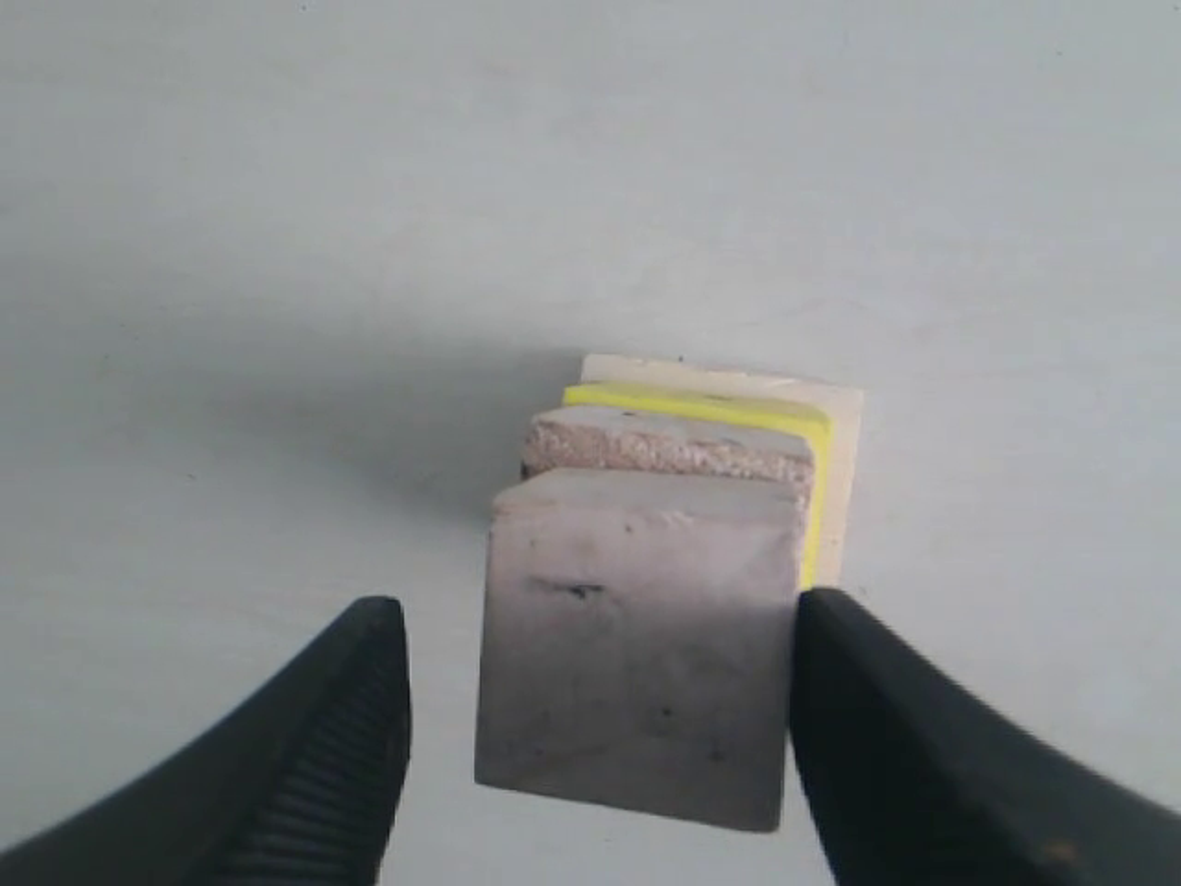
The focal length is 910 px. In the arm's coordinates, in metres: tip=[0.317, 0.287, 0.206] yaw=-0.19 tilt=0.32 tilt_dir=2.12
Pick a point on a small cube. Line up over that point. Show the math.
Small cube: pixel (641, 591)
Going straight down, the gripper lands at: (599, 663)
Gap right in the image ≈ 0.006 m
Gap up in the image ≈ 0.012 m
Image right, in the arm's axes = (cos(yaw), sin(yaw)) = (cos(-0.19), sin(-0.19)) = (0.982, -0.189)
Image up, in the arm's axes = (-sin(yaw), cos(yaw)) = (0.189, 0.982)
Move = gap right × image right + gap up × image up = 0.006 × (0.982, -0.189) + 0.012 × (0.189, 0.982) = (0.008, 0.011) m
Target = tip + move = (0.317, 0.287) + (0.008, 0.011) = (0.325, 0.298) m
Length of the move = √(0.008² + 0.011²) = 0.014 m
Lined up already (within 0.02 m)? 0.014 < 0.02, so yes
